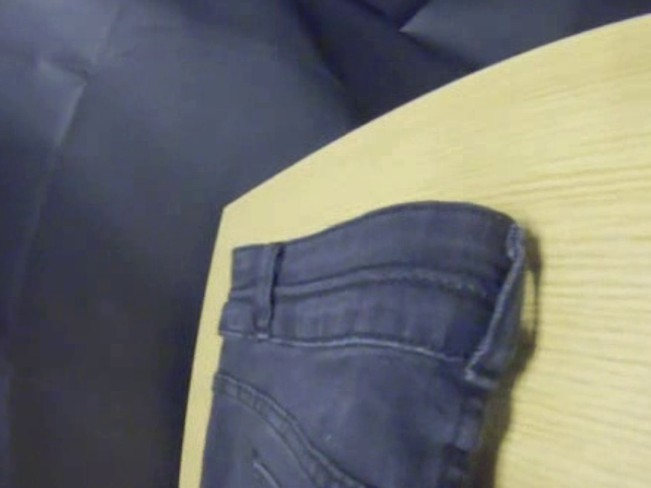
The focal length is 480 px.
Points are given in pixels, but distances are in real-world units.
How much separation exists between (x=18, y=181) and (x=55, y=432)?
29.1cm

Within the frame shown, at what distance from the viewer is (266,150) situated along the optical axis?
525 millimetres

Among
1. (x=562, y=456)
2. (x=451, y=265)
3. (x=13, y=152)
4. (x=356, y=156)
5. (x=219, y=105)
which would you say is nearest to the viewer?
(x=562, y=456)

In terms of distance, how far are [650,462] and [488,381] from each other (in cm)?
4.8

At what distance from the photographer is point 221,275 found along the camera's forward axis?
17.22 inches

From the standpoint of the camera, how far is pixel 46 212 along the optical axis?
1.358 ft

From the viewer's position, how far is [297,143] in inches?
21.02

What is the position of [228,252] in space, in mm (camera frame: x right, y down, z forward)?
(-91, 7, 439)

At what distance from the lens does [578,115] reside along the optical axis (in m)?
0.127

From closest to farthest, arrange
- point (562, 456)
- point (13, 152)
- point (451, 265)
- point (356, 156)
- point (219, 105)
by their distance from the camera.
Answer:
point (562, 456), point (451, 265), point (356, 156), point (13, 152), point (219, 105)

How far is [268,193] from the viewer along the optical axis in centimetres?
38.0

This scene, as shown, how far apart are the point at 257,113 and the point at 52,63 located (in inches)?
10.08

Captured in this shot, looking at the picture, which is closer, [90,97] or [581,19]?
[90,97]

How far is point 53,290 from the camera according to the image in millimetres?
407

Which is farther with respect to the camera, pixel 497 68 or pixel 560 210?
pixel 497 68

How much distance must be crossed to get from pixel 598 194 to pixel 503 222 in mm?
29

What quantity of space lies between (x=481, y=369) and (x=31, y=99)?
20.89 inches

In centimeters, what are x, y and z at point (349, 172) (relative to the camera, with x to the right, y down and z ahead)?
(1.2, -4.5, 25.4)

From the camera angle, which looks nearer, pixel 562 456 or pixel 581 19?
pixel 562 456

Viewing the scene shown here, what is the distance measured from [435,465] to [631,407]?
53 millimetres

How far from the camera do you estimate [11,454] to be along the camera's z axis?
0.352 metres

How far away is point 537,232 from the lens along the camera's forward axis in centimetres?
13.0

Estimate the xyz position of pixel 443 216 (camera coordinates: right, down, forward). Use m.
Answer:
(0.034, -0.010, 0.134)
